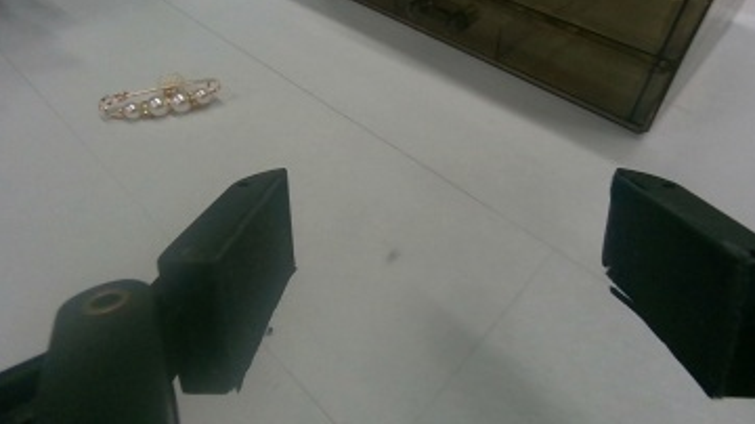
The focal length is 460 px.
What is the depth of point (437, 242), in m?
0.169
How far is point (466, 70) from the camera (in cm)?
23.8
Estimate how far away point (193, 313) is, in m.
0.065
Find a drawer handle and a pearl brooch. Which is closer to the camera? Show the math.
Drawer handle: at (433, 7), depth ≈ 24.5 cm
Pearl brooch: at (179, 95), depth ≈ 21.5 cm
Comparison: 21.5 < 24.5
Closer to the camera: pearl brooch
